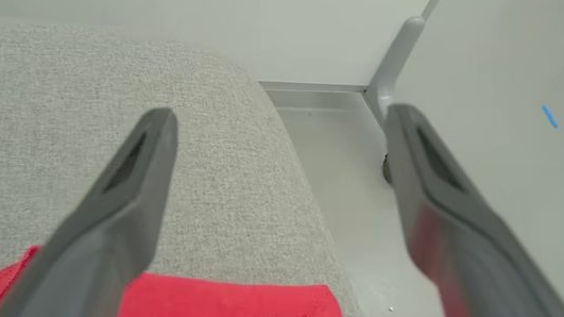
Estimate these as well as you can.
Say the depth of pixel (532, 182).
Roughly 113.7 centimetres

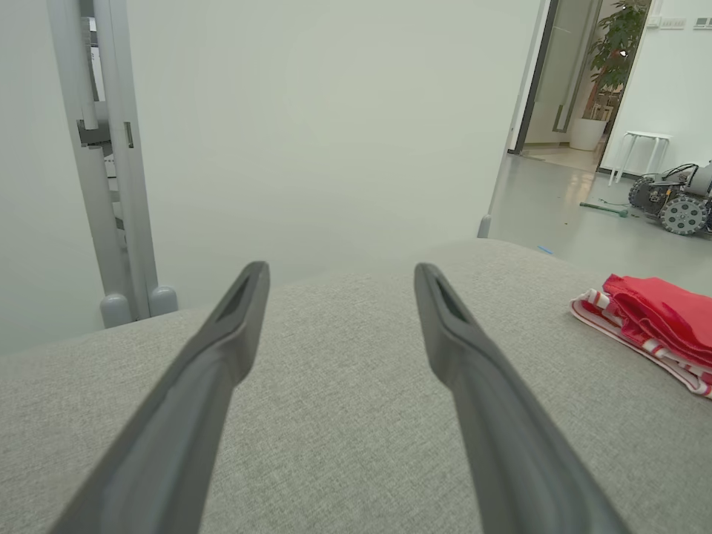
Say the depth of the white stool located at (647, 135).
Roughly 294.8 centimetres

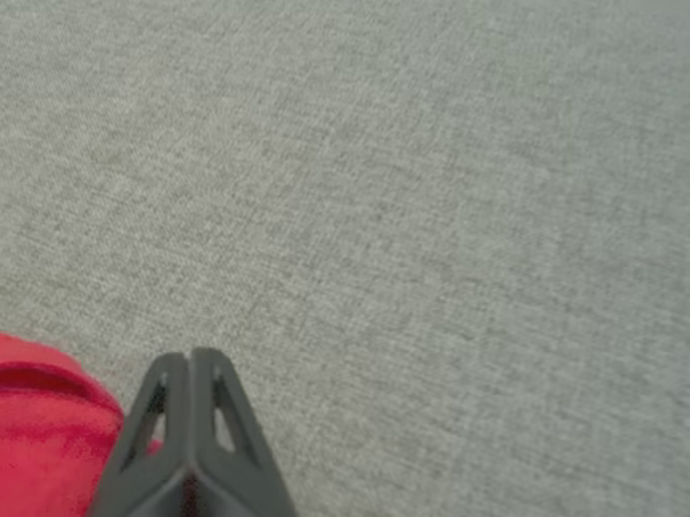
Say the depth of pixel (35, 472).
Roughly 7.6 centimetres

